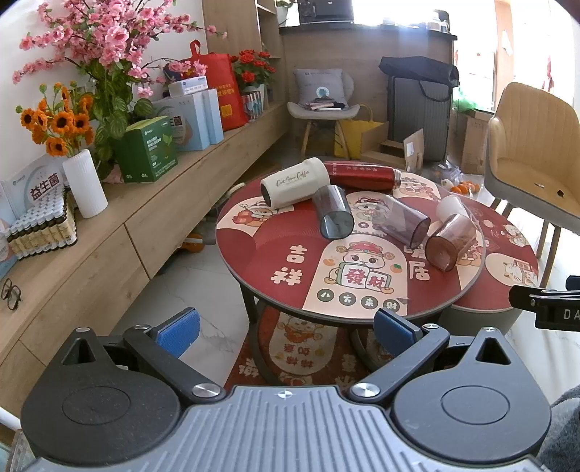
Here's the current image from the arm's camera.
The depth of pixel 355,212 is 1.8 feet.
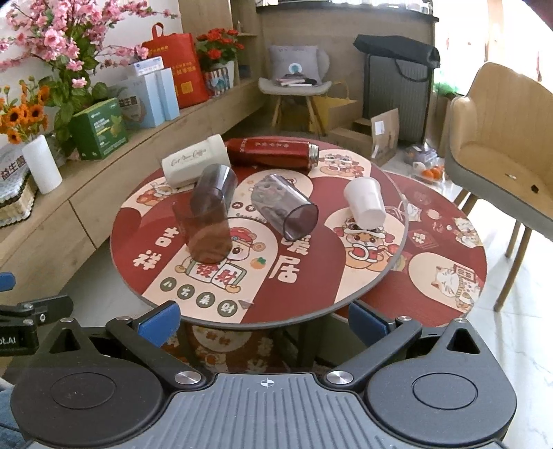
The depth of pixel 203,229 is 1.0 feet.
